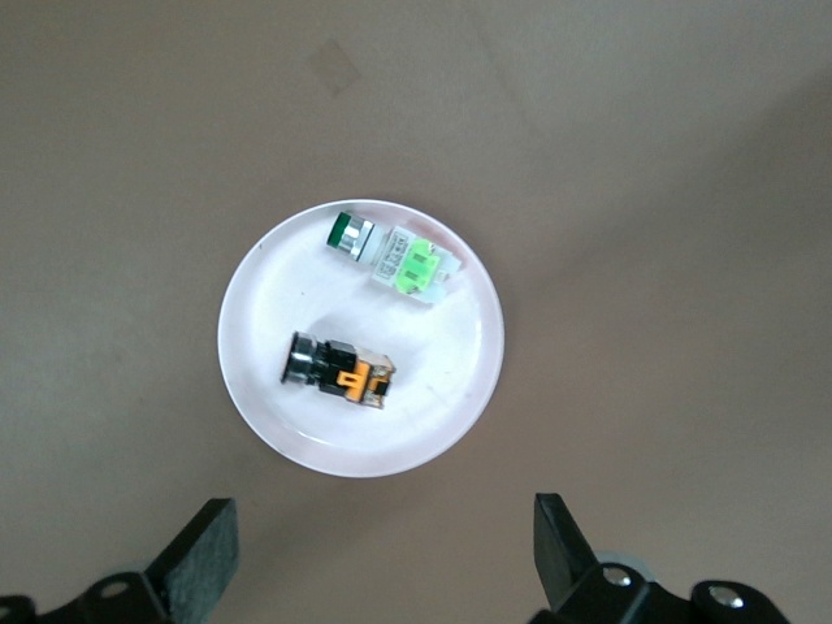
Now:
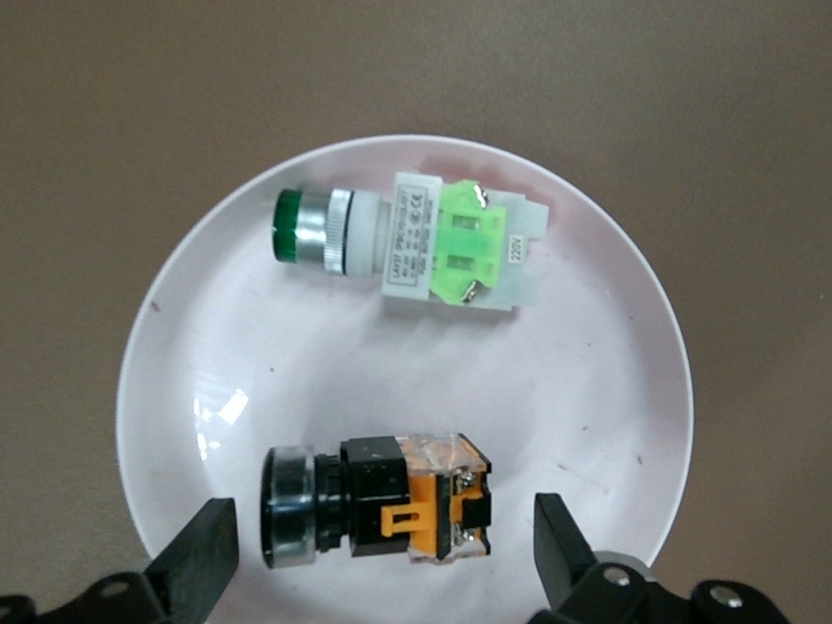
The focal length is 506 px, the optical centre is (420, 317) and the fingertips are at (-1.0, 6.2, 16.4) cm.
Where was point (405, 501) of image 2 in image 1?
[352, 372]
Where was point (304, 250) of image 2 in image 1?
[343, 244]
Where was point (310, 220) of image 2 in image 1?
[350, 232]
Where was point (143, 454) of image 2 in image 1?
[231, 314]
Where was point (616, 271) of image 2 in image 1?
[484, 301]
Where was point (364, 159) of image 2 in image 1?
[383, 210]
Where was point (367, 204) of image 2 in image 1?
[378, 233]
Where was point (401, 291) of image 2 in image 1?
[380, 279]
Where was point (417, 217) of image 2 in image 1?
[399, 249]
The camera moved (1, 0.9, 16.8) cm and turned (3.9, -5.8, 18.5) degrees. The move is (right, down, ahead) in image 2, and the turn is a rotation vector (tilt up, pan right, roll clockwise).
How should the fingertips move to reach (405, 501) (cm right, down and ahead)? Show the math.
Same point in image 1: (352, 372)
Lens distortion: small
With the camera's turn undone = (352, 372) rotated by (-3.9, 5.8, -18.5) degrees = (429, 417)
Shift in y = 417 - 501 = -84 px
Pixels from centre = 417 - 317 = 100 px
Depth = (focal length * move down - pixels from centre * move ahead) / shift = (506 * 0.9 - 100 * 16.8) / (-84) = (455.4 - 1680) / (-84) = -1224.6 / (-84) = 14.6 cm
Right of the camera = (x - centre x) * depth / focal length = (405 - 420) * 14.6 / 506 = -0.4 cm
Down from the camera = (y - centre y) * depth / focal length = (501 - 317) * 14.6 / 506 = 5.3 cm
From the fingertips = (right, down, depth) - fingertips = (-0.4, 5.3, 14.6) - (-1.0, 6.2, 16.4) = (0.6, -0.9, -1.8) cm
Between the fingers? maybe
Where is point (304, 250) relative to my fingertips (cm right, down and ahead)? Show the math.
Same point in image 1: (343, 244)
Lens distortion: small
With the camera's turn undone = (343, 244) rotated by (-3.9, 5.8, -18.5) degrees = (381, 298)
Shift in x = 381 - 304 = 77 px
Pixels from centre = 381 - 420 = -39 px
Depth = (focal length * move right - pixels from centre * move ahead) / shift = (506 * 1 - (-39) * 16.8) / 77 = (506 - (-655.2)) / 77 = 1161.2 / 77 = 15.1 cm
Right of the camera = (x - centre x) * depth / focal length = (304 - 420) * 15.1 / 506 = -3.5 cm
Down from the camera = (y - centre y) * depth / focal length = (250 - 317) * 15.1 / 506 = -2.0 cm
From the fingertips = (right, down, depth) - fingertips = (-3.5, -2.0, 15.1) - (-1.0, 6.2, 16.4) = (-2.5, -8.2, -1.3) cm
Between the fingers? no
